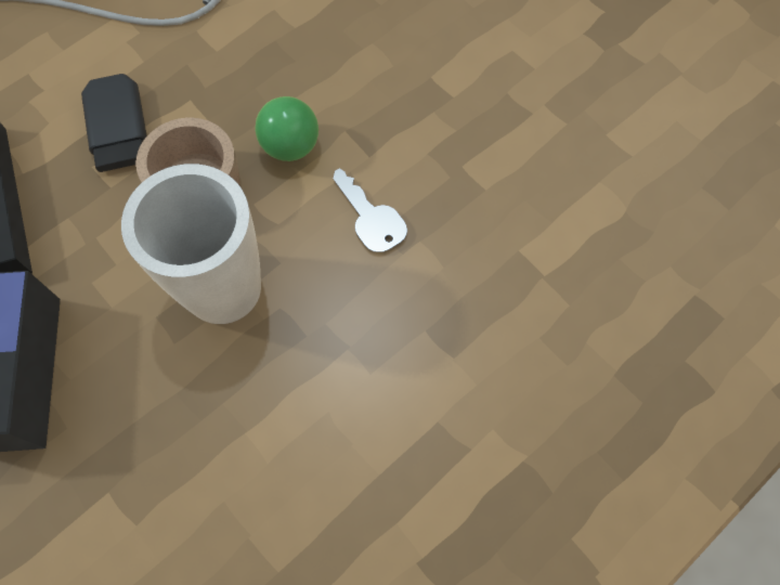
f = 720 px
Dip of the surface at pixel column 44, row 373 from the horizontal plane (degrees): 90
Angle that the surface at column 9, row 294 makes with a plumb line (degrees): 90
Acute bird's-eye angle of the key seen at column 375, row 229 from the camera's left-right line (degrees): 56
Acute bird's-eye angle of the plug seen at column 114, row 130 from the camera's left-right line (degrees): 75
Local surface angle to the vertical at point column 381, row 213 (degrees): 90
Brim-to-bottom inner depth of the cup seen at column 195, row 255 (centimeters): 6.5
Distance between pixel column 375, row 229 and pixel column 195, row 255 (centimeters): 8.1
